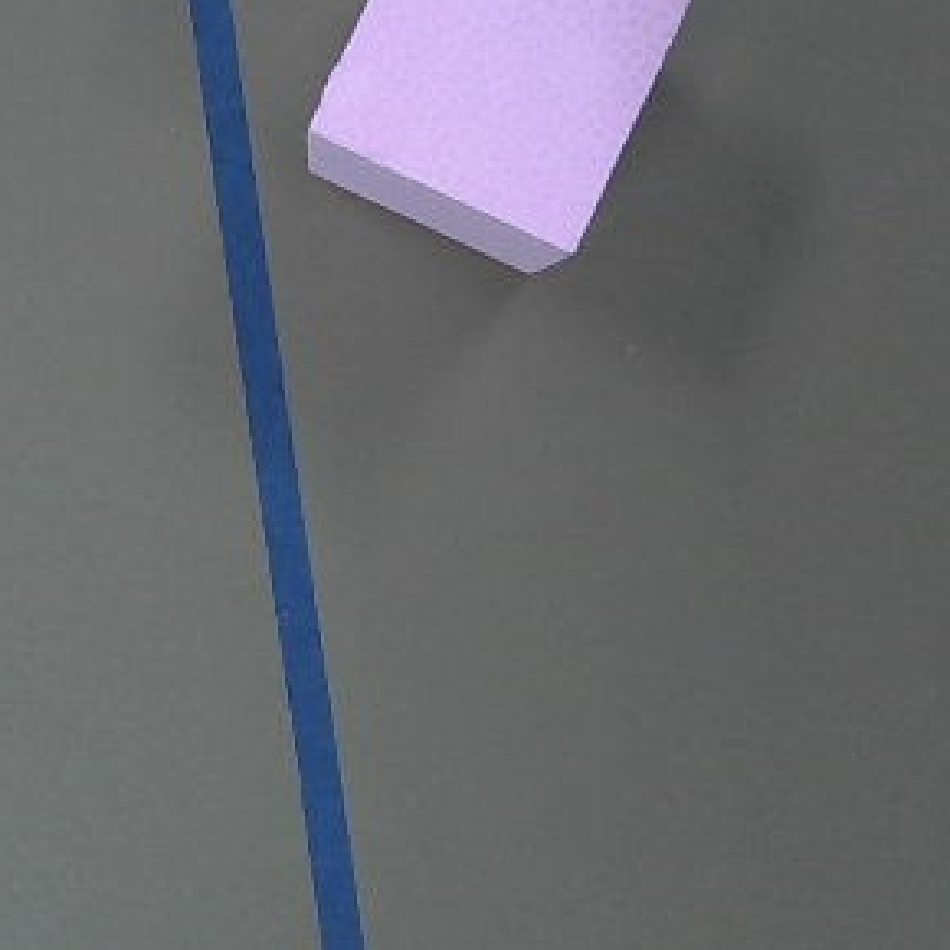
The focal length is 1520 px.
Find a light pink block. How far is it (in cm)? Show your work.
Location: (506, 50)
Edges: (363, 13), (625, 135)
Apparent span = √((625 − 363)² + (135 − 13)²) = 289 px
True span ≈ 5.9 cm
Distance = focal length × true span / apparent span = 1520 × 5.9 / 289 = 31.0 cm
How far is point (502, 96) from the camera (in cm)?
30.9
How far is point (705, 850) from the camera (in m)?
0.37
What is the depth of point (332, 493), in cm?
37.4
